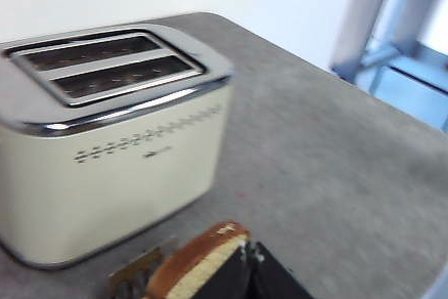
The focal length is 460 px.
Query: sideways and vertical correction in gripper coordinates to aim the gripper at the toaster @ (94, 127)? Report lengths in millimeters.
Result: 129 mm to the left and 34 mm down
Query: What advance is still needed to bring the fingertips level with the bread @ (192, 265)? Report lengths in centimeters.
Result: 18 cm
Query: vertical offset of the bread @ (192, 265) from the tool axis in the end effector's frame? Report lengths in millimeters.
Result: 115 mm down
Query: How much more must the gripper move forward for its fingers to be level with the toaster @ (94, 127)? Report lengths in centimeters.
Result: 26 cm
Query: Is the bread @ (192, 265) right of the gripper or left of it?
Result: left
